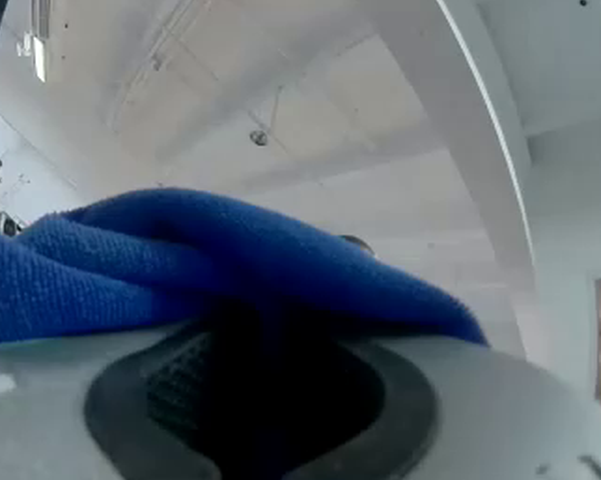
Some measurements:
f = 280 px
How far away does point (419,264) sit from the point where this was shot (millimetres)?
Depth: 4502 mm.
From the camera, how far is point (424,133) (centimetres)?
Point (424,133) sits about 266.3 cm away.
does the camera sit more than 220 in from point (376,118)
No
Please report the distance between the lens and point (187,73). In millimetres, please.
2758 mm, roughly.
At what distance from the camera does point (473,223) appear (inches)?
The camera is 134.6 in from point (473,223).
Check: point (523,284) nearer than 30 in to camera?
No
